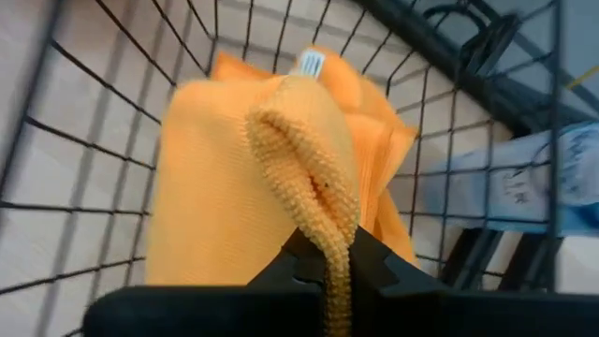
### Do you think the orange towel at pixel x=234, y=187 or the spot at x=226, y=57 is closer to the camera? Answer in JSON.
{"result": "orange towel at pixel x=234, y=187"}

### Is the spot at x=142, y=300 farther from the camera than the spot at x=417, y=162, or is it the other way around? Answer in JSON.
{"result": "spot at x=417, y=162"}

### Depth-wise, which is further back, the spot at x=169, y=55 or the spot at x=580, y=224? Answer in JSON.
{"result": "spot at x=169, y=55"}

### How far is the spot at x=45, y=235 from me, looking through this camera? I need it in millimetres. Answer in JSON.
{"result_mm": 199}

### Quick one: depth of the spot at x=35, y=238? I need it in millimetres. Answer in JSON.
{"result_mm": 197}

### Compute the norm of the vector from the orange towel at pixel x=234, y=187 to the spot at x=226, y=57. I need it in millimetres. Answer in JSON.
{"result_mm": 140}

